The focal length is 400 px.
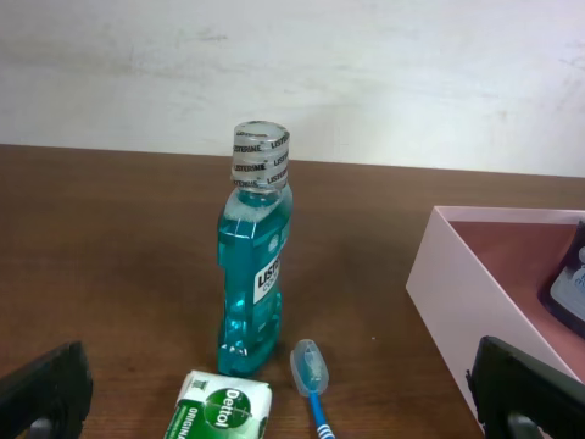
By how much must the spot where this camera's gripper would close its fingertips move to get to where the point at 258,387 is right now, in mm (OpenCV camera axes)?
(-18, 70, 150)

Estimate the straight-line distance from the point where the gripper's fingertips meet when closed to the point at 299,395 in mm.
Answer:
201

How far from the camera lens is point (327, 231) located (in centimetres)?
46.3

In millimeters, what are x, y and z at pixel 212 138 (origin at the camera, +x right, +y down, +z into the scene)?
(-122, -124, 603)

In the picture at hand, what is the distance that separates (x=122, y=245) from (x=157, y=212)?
71mm

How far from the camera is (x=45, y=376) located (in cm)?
7.7

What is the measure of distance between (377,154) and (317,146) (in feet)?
0.325

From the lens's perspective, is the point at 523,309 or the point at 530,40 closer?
the point at 523,309

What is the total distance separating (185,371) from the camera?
0.282m

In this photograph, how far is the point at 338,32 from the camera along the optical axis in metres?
0.542

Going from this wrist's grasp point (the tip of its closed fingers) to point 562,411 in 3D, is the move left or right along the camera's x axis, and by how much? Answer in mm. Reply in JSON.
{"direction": "right", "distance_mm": 48}

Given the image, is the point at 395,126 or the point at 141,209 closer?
the point at 141,209

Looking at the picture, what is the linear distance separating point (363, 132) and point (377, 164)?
6.0cm

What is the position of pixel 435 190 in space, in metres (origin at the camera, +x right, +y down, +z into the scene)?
(0.212, -0.043, 0.591)

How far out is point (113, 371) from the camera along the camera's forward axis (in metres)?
0.275

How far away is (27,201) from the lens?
450mm

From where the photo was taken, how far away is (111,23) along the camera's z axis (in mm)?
512

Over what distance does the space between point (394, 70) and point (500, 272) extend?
0.333 metres

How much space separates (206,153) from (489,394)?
0.573 m

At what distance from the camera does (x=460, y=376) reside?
296 mm

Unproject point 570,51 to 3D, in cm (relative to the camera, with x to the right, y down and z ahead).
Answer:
(40.9, -24.6, 58.3)

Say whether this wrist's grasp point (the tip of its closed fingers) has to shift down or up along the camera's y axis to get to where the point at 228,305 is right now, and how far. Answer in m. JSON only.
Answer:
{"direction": "down", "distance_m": 0.021}

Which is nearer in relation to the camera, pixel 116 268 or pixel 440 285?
pixel 440 285

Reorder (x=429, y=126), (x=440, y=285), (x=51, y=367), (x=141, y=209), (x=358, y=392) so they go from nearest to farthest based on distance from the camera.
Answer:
(x=51, y=367) < (x=358, y=392) < (x=440, y=285) < (x=141, y=209) < (x=429, y=126)

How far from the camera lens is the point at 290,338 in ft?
1.047

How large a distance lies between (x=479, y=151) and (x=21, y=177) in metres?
0.676

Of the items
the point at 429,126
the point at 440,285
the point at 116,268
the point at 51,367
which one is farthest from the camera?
the point at 429,126
